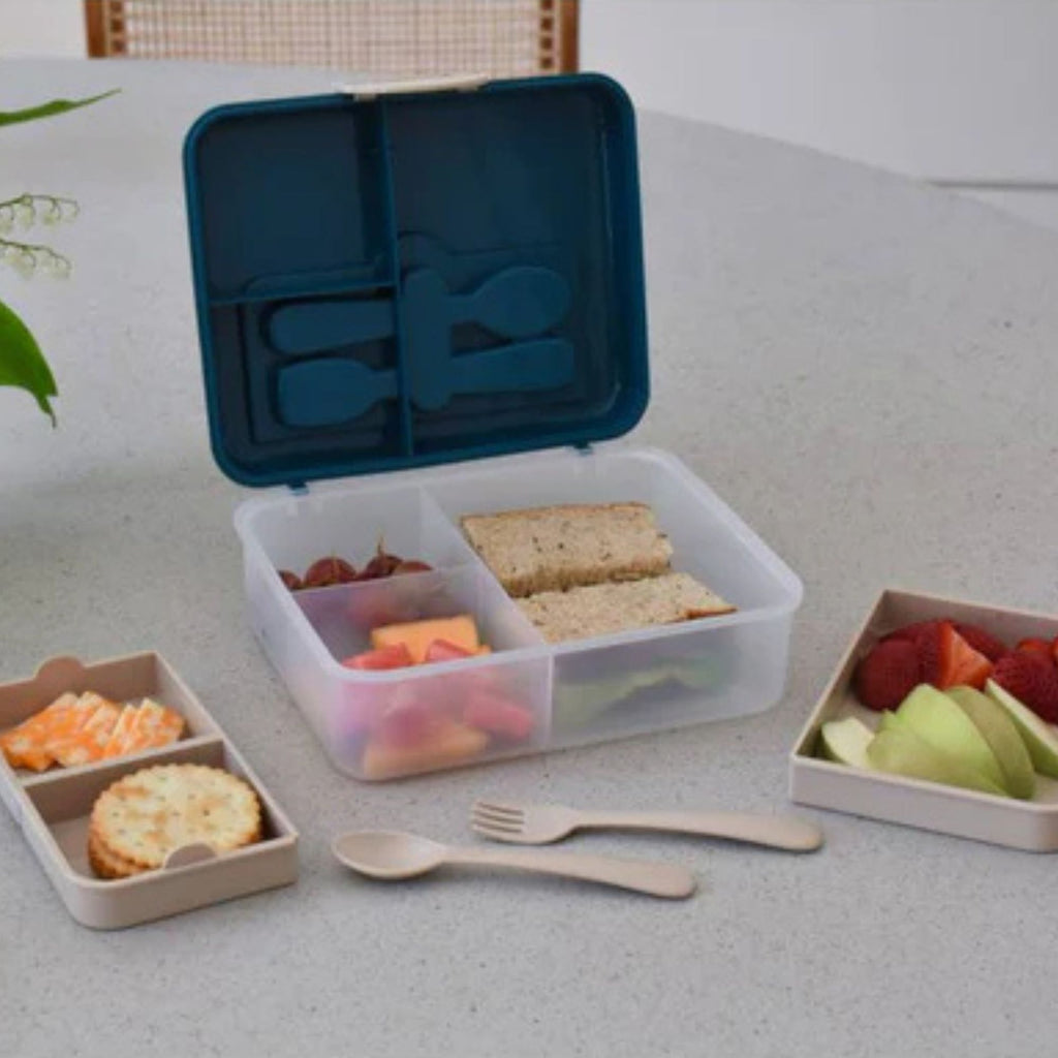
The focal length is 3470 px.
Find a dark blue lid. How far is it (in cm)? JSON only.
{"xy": [415, 277], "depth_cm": 145.7}
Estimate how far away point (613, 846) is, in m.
1.277
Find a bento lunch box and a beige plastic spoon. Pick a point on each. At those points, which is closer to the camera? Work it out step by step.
Bento lunch box: at (448, 407), depth ≈ 149.2 cm
Beige plastic spoon: at (569, 866), depth ≈ 125.0 cm
Comparison: 125.0 < 149.2
Closer to the camera: beige plastic spoon
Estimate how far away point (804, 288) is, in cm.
178.6
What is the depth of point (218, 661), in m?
1.402
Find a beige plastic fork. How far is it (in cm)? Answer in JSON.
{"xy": [680, 823], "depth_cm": 127.6}
